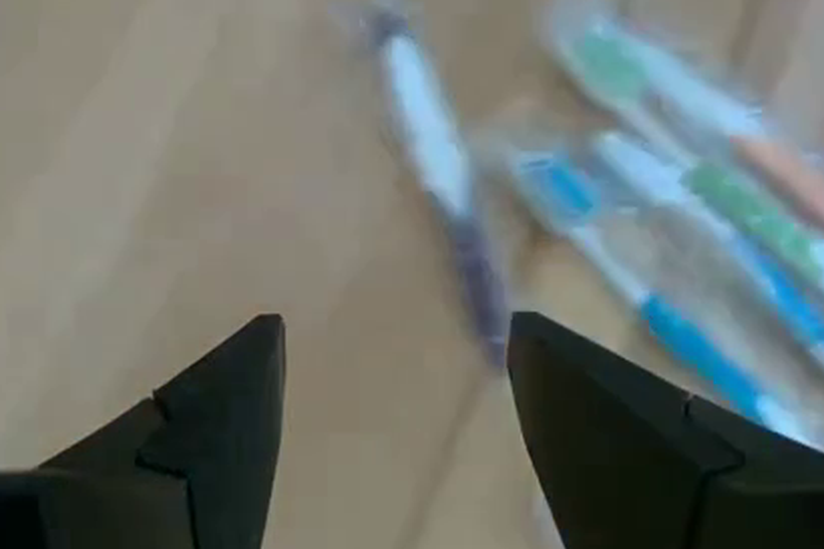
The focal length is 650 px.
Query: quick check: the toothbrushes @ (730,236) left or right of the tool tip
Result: right
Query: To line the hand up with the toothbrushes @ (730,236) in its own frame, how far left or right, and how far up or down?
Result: right 12.3 centimeters and down 2.3 centimeters
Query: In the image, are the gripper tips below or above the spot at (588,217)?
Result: below
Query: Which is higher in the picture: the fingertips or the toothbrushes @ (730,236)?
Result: the toothbrushes @ (730,236)
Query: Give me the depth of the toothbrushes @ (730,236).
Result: 21.6 centimeters
